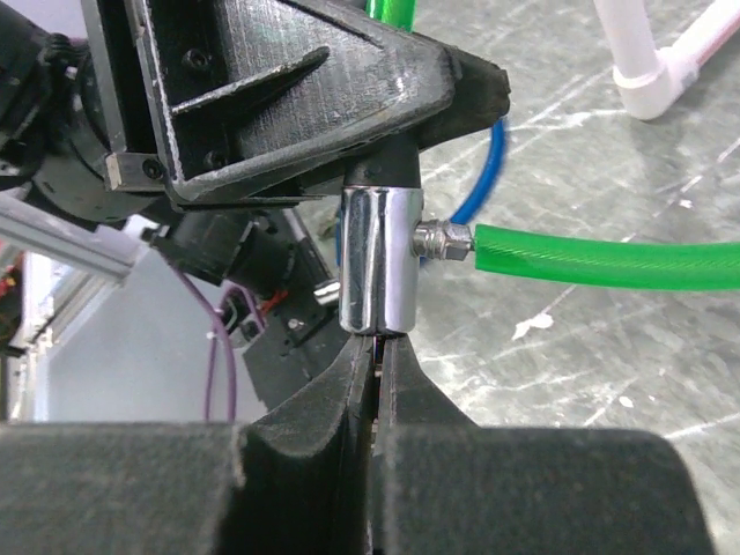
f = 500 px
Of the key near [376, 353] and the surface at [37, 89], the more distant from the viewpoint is the surface at [37, 89].
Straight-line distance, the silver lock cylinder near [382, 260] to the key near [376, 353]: 2.4 centimetres.
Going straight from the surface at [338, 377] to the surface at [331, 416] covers 2.1 centimetres.
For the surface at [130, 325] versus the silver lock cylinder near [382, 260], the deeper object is the surface at [130, 325].
